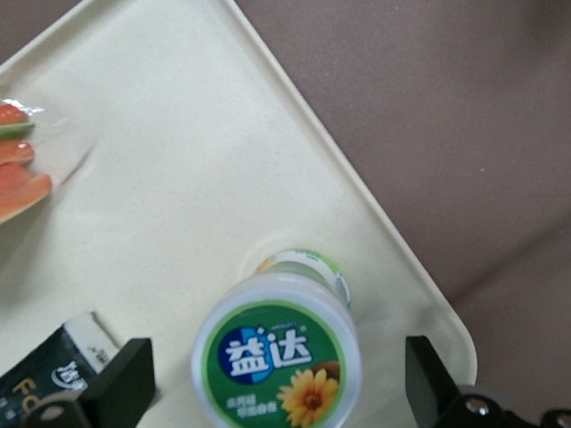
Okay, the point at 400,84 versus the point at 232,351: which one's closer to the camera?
point at 232,351

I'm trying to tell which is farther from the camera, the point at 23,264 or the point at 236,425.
point at 23,264

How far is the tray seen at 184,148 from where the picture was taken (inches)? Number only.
8.6

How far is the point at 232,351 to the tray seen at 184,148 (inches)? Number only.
4.6

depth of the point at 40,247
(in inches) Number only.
9.2

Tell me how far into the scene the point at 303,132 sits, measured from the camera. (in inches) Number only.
8.3

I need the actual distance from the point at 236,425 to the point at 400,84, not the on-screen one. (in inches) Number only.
6.4

